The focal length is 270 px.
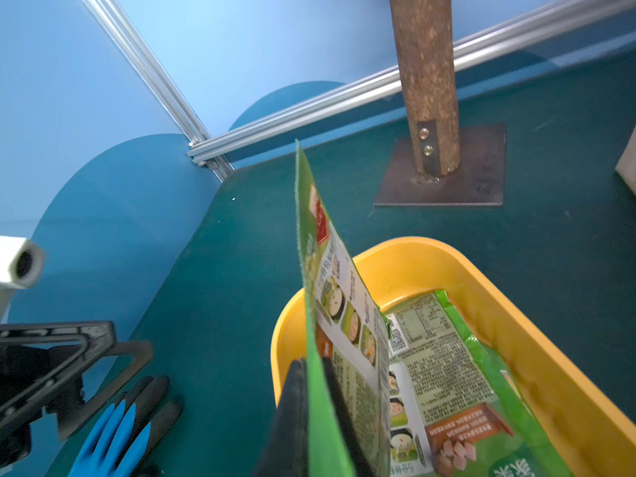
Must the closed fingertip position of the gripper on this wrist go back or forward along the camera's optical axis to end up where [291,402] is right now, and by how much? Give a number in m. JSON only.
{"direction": "back", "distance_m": 0.024}

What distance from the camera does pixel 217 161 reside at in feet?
2.106

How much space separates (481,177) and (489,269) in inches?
4.88

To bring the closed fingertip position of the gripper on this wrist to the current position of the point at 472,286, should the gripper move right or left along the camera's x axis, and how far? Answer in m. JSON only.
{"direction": "right", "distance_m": 0.119}

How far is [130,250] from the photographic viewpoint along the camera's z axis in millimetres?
459

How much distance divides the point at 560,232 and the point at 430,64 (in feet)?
0.628

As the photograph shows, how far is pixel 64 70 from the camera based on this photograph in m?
0.391

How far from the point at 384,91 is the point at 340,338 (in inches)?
17.32

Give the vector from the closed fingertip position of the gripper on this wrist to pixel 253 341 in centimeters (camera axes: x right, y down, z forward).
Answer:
(-7.3, 6.7, 22.3)

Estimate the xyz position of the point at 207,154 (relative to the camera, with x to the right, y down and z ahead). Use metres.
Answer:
(-0.262, -0.186, 0.603)

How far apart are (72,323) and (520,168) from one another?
1.435ft

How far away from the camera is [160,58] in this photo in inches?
20.31

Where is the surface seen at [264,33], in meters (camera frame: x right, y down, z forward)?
(-0.097, -0.345, 0.459)

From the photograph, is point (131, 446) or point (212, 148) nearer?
point (131, 446)

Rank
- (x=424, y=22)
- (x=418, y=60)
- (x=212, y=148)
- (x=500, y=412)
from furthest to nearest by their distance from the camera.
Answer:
(x=212, y=148), (x=418, y=60), (x=424, y=22), (x=500, y=412)

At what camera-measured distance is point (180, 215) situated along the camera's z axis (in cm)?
55.8

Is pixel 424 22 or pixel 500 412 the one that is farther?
pixel 424 22

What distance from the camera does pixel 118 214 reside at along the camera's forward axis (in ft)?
1.471

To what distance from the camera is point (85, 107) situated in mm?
416

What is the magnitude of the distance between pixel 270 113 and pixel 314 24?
0.595ft

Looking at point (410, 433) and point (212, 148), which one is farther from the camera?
point (212, 148)

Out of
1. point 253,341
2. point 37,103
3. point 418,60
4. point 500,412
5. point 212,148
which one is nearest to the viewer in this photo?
point 500,412

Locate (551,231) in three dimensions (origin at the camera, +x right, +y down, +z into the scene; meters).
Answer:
(0.217, -0.007, 0.265)

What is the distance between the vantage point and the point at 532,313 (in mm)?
230

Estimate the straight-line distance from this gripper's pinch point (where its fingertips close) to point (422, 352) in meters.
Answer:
0.162

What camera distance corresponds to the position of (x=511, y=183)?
1.044 feet

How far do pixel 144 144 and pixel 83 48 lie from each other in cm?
16.5
